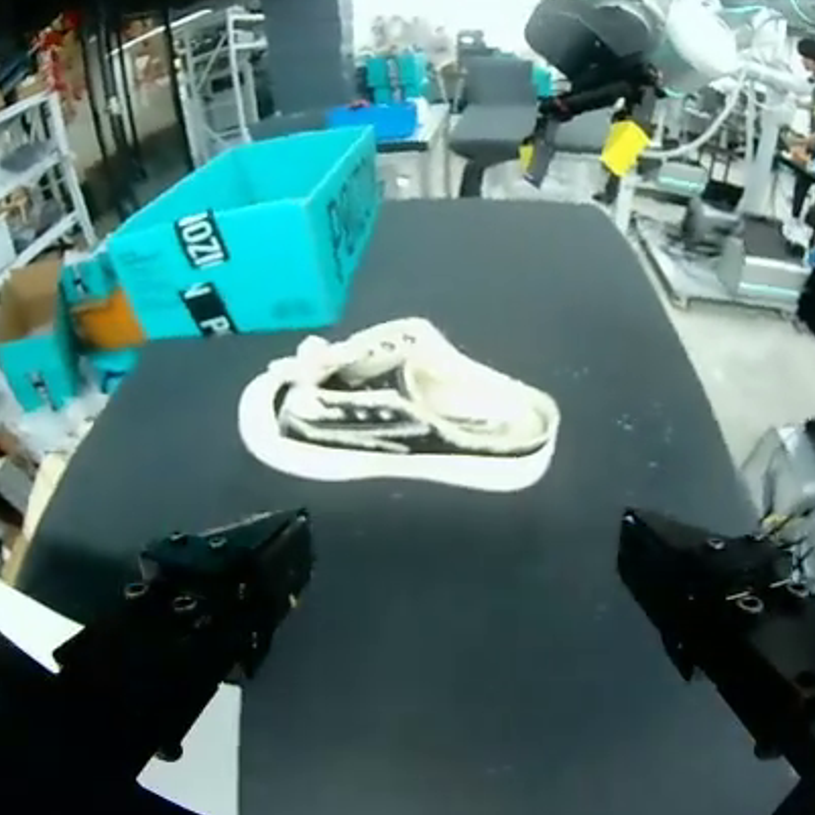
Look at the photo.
Pulling the teal shoebox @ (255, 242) toward the side edge of the photo it's farthest from: right or left?
Right.
If the teal shoebox is to end up where the shoe is now, must it go left or right in the camera view?
Right.
Assuming identical actual sizes, which would cover fewer pixels: the shoe or the teal shoebox?
The teal shoebox.
Does reaching the shoe with the camera take a longer move than reaching the teal shoebox?
No.
